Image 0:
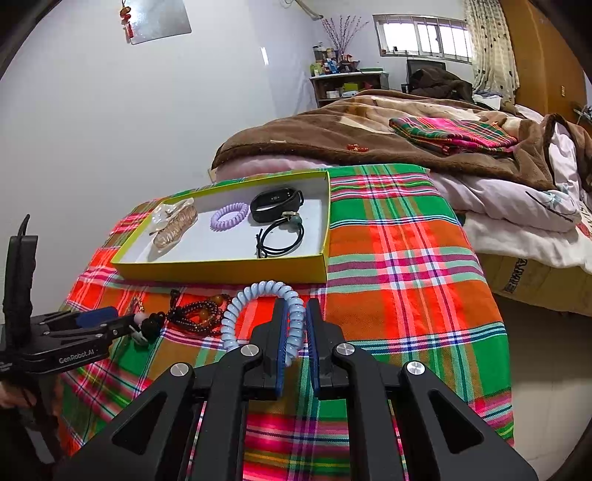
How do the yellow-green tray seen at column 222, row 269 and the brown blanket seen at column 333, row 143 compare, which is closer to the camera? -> The yellow-green tray.
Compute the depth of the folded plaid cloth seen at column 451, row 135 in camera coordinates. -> 39.4 cm.
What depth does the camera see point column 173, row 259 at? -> 25.6 cm.
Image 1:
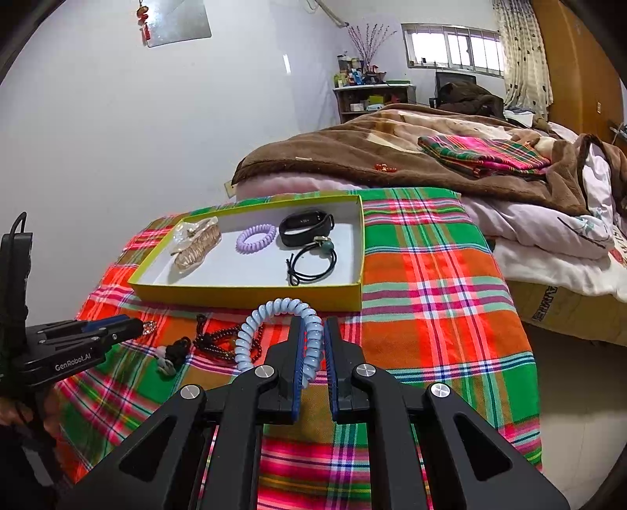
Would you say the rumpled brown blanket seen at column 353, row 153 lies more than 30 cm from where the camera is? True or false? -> True.
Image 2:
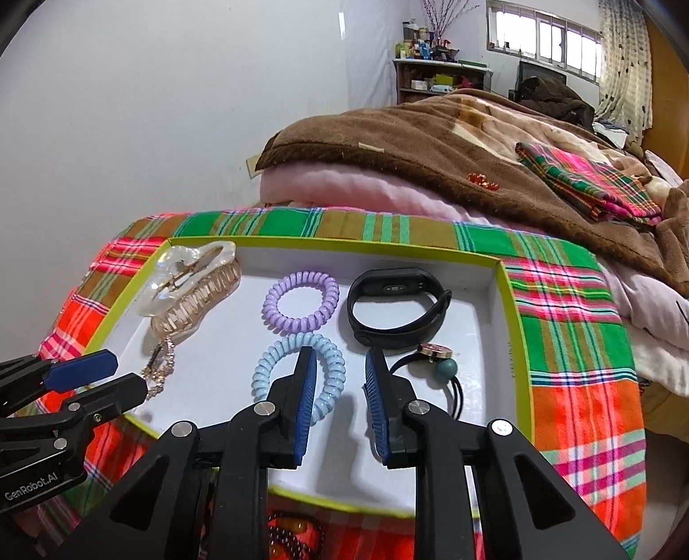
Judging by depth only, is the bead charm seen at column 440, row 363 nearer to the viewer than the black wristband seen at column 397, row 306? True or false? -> True.
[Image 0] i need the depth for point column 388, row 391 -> 6.3 cm.
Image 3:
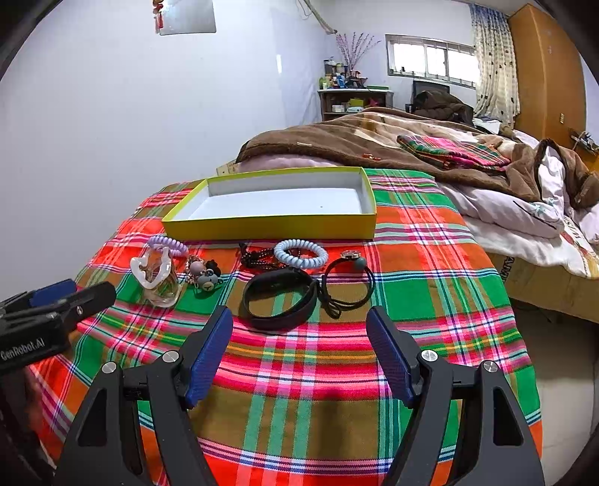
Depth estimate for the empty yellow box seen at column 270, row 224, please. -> 25.5 cm.
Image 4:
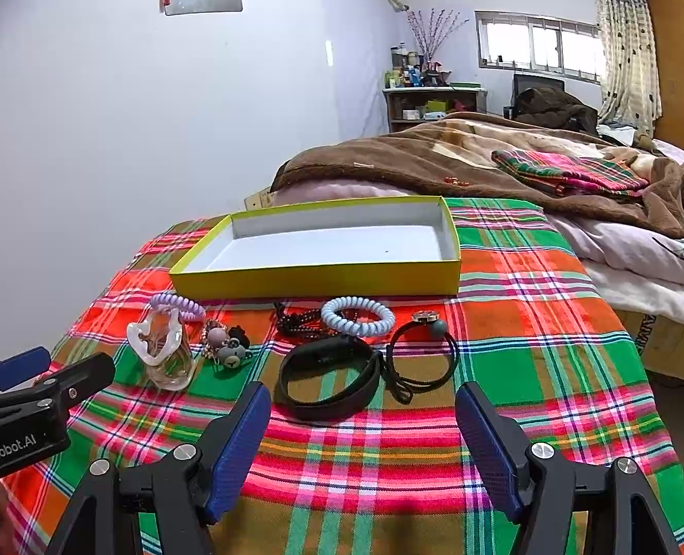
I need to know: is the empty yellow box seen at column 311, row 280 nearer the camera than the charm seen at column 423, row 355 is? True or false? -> False.
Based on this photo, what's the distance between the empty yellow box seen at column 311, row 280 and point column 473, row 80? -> 266.5 cm.
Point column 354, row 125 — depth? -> 189.9 cm.
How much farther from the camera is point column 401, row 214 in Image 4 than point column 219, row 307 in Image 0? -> 18.5 cm.
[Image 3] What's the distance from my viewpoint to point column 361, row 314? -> 17.9 cm.
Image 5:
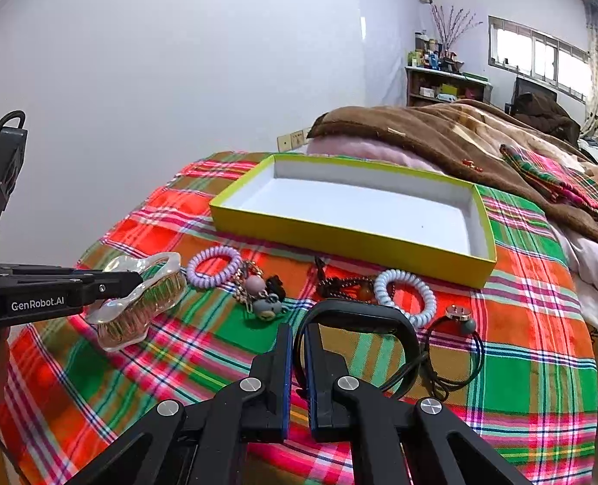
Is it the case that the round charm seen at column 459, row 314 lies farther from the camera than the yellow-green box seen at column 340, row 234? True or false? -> False.
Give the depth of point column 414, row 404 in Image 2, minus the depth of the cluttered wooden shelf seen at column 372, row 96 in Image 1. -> -177.2 cm.
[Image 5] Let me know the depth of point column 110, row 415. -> 12.3 cm.
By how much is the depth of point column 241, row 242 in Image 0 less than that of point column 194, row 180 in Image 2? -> 61.3 cm.
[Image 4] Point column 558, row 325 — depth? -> 19.9 cm.
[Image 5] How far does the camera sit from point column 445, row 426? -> 4.8 cm.
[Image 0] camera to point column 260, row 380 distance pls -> 6.7 cm.
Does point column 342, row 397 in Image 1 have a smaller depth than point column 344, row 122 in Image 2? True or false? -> True.
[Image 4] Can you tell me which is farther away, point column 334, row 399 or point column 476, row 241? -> Point column 476, row 241.
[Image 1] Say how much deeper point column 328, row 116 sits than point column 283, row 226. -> 159.0 cm.
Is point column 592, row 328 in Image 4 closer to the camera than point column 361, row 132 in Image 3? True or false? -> True.
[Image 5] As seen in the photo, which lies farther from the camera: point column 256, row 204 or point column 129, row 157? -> Point column 129, row 157.
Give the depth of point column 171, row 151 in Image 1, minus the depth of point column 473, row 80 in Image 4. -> -119.9 cm.
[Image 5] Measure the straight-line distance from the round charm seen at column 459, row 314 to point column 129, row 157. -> 101.8 cm.
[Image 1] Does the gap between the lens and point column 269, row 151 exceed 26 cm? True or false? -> True.
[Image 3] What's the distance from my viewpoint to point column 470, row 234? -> 23.7 cm.
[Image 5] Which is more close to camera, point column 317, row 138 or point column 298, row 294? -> Point column 298, row 294.
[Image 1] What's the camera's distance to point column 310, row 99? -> 162.7 cm.
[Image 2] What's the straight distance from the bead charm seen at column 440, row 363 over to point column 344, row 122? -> 43.9 cm.
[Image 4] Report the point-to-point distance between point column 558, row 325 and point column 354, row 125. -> 198.5 cm.
